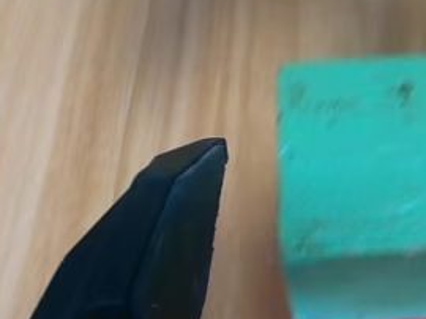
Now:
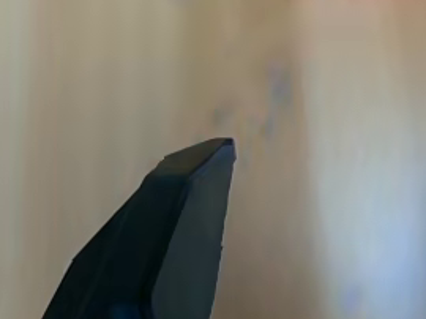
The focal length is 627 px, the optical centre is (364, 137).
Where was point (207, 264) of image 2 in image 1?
on the gripper
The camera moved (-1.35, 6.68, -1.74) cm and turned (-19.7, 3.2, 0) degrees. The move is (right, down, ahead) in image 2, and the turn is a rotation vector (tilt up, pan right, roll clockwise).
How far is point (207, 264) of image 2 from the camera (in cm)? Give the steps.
Same point in image 1: it moves with the camera, so can't triangulate
Estimated depth ≈ 10.4 cm
